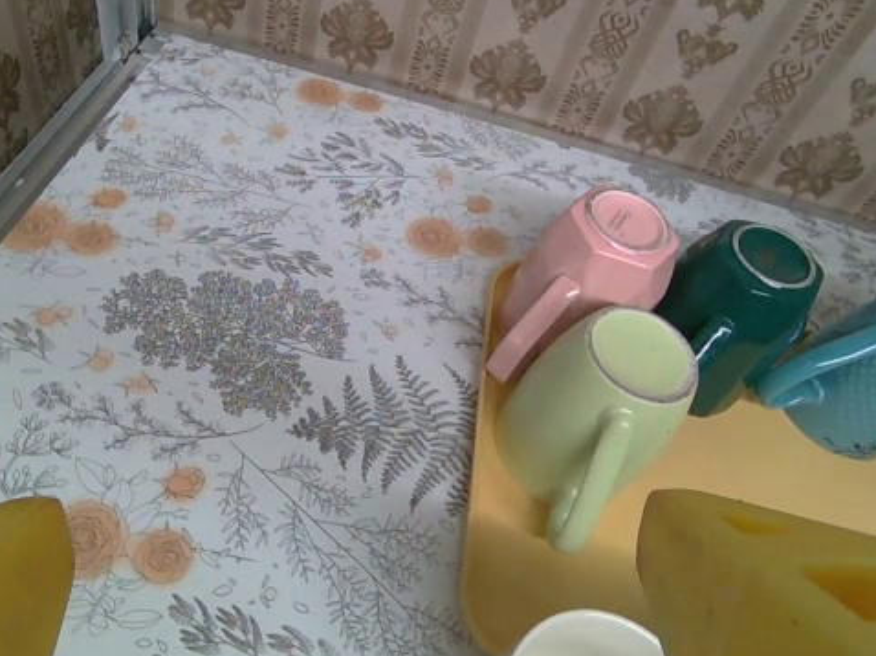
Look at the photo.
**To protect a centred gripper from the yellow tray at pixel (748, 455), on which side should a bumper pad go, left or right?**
right

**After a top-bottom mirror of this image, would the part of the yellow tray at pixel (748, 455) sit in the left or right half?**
right

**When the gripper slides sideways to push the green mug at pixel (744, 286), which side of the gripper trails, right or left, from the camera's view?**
left

